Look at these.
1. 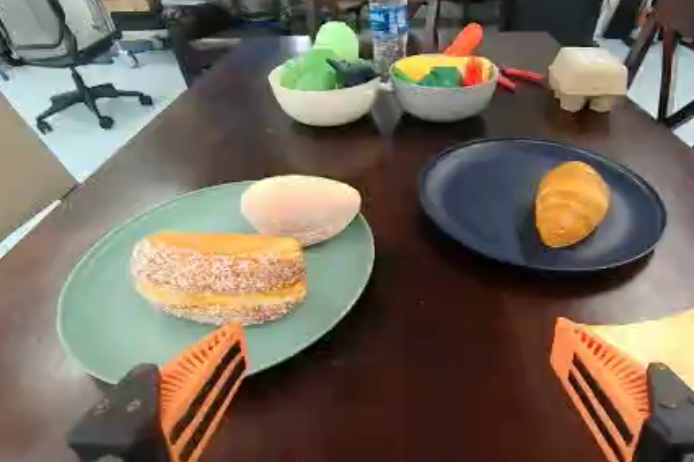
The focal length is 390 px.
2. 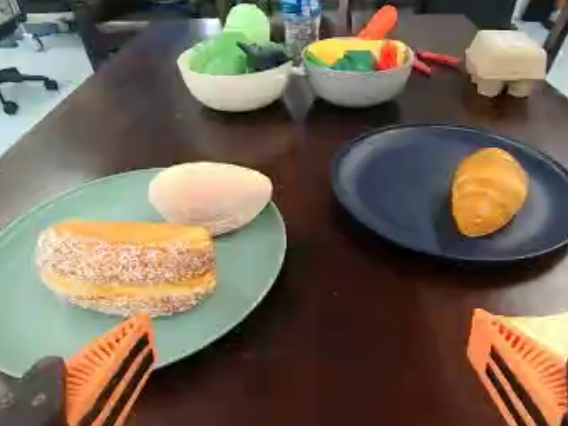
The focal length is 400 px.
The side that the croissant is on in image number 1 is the right.
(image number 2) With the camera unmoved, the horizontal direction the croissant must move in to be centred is left.
